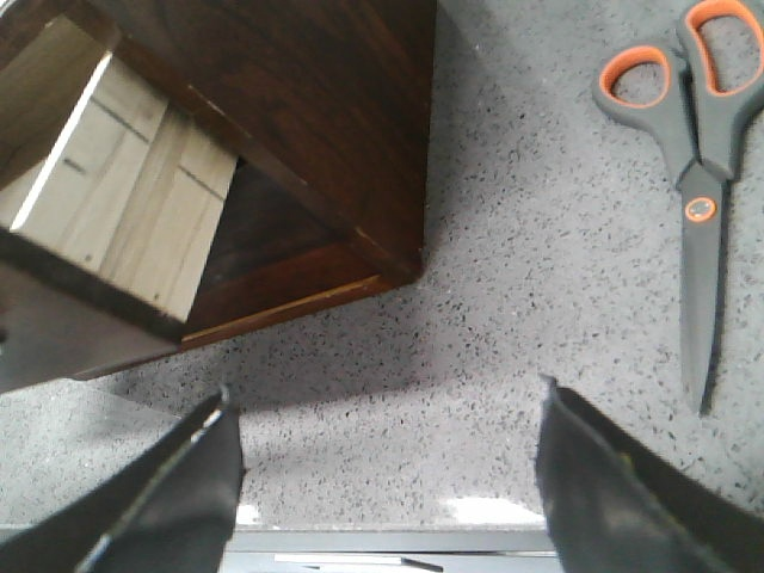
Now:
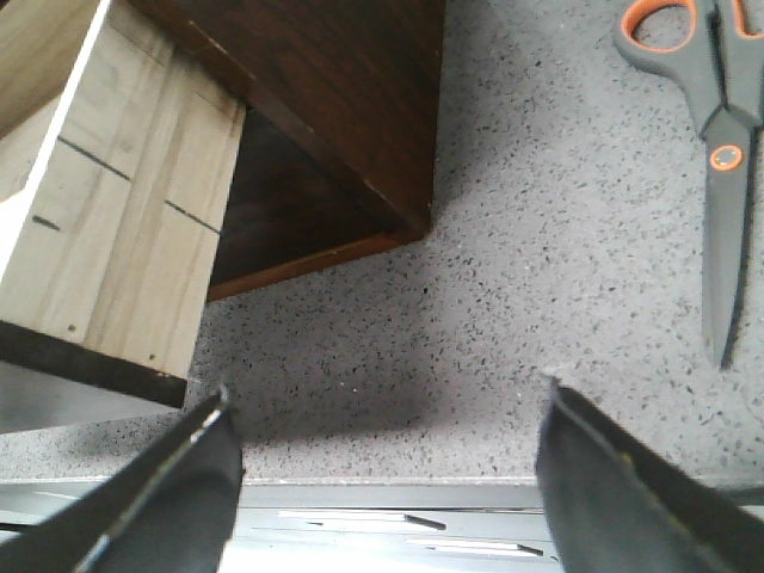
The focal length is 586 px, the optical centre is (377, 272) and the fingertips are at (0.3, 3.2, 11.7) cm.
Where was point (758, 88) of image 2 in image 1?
[728, 143]
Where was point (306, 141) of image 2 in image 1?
[299, 192]
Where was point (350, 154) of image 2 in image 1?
[342, 203]
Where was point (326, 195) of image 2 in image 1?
[319, 242]
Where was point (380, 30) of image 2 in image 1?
[371, 85]
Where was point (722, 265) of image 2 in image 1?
[699, 313]
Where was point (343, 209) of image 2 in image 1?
[336, 255]
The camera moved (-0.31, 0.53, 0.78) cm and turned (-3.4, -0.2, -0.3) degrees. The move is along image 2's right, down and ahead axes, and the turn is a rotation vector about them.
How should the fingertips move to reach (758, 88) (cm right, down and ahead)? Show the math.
In image 1: (728, 143)
Lens distortion: small
Without the rotation = (728, 143) rotated by (3.4, 0.2, 0.3) degrees = (737, 108)
Shift in x = 737 - 758 = -21 px
Pixels from centre = 737 - 377 = 360 px
Depth = (focal length · move right - pixels from centre · move ahead) / shift = (586 · (-0.31) - 360 · 0.78) / (-21) = (-181.66 - 280.8) / (-21) = -462.46 / (-21) = 22.0 cm
Right of the camera ≈ 14.1 cm
Down from the camera ≈ -6.8 cm
From the fingertips = (right, down, depth) - fingertips = (14.1, -6.8, 22.0) - (0.3, 3.2, 11.7) = (13.8, -10.0, 10.3) cm
Is that point where the fingertips would close? no
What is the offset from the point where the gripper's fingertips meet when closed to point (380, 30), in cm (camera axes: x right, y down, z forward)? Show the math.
In image 1: (371, 85)
Lens distortion: small
Without the rotation = (371, 85) rotated by (3.4, 0.2, 0.3) degrees = (374, 46)
Shift in y = 46 - 30 = 16 px
Pixels from centre = 46 - 272 = -226 px
Depth = (focal length · move down - pixels from centre · move ahead) / shift = (586 · 0.53 - (-226) · 0.78) / 16 = (310.58 - (-176.28)) / 16 = 486.86 / 16 = 30.4 cm
Right of the camera = (x - centre x) · depth / focal length = (380 - 377) · 30.4 / 586 = 0.2 cm
Down from the camera = (y - centre y) · depth / focal length = (30 - 272) · 30.4 / 586 = -12.6 cm
From the fingertips = (right, down, depth) - fingertips = (0.2, -12.6, 30.4) - (0.3, 3.2, 11.7) = (-0.1, -15.8, 18.7) cm
Is that point where the fingertips would close? no
